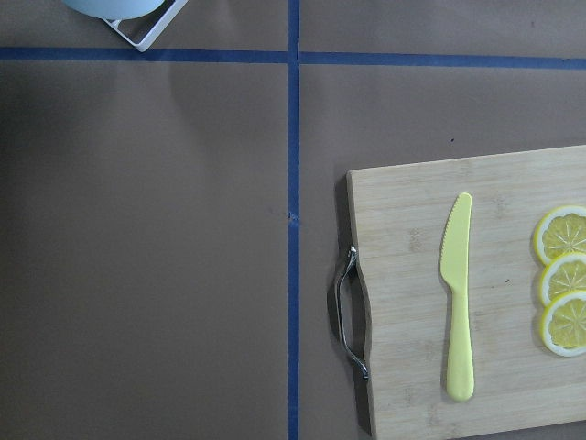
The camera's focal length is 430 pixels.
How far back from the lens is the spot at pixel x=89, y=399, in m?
0.356
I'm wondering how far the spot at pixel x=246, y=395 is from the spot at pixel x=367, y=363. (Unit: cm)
10.7
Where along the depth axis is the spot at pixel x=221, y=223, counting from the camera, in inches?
14.0
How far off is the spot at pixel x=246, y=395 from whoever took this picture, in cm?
36.5
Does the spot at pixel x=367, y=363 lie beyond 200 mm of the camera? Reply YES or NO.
YES.
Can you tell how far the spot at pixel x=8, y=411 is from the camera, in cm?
35.2
